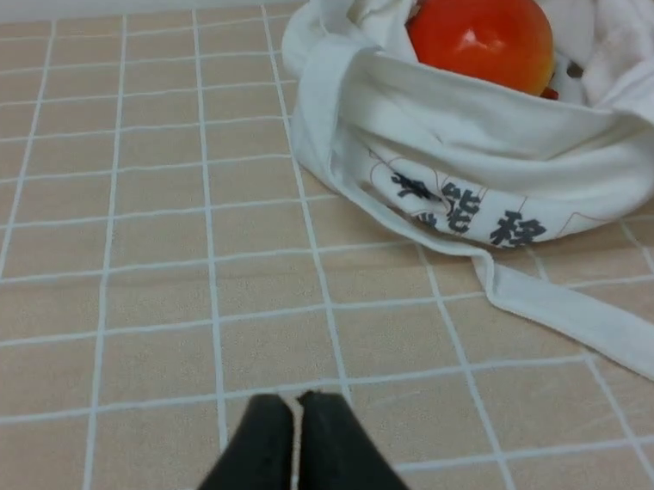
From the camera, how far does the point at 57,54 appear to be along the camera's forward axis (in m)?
0.49

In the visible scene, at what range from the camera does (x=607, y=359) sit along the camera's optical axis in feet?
1.01

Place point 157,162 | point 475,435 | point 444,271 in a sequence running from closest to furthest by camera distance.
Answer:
point 475,435 < point 444,271 < point 157,162

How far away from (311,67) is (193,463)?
0.547 feet

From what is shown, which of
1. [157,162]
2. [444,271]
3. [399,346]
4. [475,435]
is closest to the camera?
[475,435]

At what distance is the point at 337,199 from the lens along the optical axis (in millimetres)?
382

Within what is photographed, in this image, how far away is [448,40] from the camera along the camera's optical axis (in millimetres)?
374

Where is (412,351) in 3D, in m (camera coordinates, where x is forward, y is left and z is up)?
(0.310, -0.034, -0.042)

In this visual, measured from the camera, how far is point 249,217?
1.216ft

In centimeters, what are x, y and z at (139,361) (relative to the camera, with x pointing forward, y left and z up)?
(30.4, 7.4, -4.6)

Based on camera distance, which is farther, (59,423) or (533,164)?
(533,164)

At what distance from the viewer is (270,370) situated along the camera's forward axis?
302 millimetres

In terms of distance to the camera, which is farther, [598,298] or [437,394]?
[598,298]

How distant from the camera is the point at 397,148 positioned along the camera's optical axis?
0.34 metres

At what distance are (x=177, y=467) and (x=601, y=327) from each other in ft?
0.56

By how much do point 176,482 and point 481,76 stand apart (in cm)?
23.1

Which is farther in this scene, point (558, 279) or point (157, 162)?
point (157, 162)

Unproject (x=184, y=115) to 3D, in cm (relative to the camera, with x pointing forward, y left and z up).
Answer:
(43.9, 8.1, 7.4)

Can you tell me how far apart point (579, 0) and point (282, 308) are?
0.25 meters

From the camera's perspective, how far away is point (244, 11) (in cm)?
54.2

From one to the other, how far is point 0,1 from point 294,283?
0.33 meters

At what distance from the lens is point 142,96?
0.46m

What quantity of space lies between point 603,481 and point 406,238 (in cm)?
13.6
